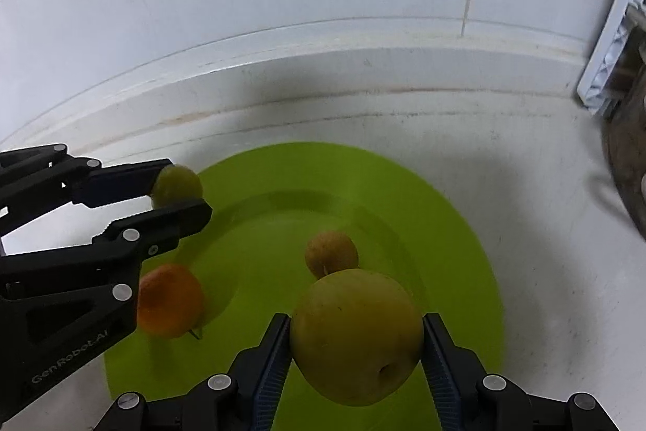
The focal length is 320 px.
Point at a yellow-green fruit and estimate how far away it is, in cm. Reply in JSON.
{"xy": [355, 328], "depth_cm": 9.0}
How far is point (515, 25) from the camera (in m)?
0.199
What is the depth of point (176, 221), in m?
0.127
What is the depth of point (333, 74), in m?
0.228
